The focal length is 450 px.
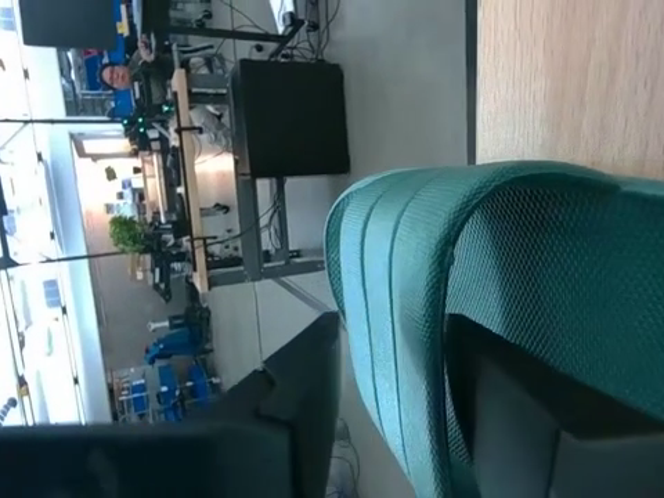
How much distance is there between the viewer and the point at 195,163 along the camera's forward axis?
8.902ft

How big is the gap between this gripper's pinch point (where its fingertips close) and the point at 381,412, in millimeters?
36

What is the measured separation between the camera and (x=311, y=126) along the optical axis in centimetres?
236.3

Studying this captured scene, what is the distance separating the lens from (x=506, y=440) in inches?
2.79

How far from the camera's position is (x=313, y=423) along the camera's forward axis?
0.070 meters

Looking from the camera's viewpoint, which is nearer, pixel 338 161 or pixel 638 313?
pixel 638 313

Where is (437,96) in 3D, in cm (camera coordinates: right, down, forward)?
(40.8, -58.8, 170.9)

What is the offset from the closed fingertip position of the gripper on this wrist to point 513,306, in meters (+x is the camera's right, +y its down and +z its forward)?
(0.046, -0.001, 0.039)

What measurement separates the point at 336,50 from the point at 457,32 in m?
0.980

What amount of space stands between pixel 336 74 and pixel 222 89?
77.1 cm

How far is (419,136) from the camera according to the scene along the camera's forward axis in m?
1.855

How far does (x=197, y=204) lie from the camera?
8.428ft

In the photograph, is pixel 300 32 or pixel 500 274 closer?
pixel 500 274

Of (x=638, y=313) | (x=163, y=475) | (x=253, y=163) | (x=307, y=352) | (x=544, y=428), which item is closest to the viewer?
(x=163, y=475)

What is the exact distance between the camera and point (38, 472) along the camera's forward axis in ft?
0.121

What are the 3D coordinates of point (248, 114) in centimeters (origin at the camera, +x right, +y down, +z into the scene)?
(-41.4, -67.1, 225.3)

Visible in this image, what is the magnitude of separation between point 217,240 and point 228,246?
124mm

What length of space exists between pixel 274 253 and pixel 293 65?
1251 millimetres

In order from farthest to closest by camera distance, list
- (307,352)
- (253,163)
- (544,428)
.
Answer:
(253,163), (307,352), (544,428)

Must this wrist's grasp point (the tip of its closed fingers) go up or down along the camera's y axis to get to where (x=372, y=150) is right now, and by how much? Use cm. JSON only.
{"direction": "up", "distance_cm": 50.8}

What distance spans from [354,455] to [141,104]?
8.434ft

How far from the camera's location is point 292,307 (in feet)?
11.804

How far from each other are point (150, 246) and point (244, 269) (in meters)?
0.554

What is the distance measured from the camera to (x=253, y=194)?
2.650 meters

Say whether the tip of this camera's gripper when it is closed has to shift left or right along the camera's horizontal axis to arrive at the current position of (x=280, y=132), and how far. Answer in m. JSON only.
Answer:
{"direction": "left", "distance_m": 0.279}

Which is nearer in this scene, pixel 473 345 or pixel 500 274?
pixel 473 345

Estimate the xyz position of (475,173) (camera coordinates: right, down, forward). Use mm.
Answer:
(34, -18, 105)
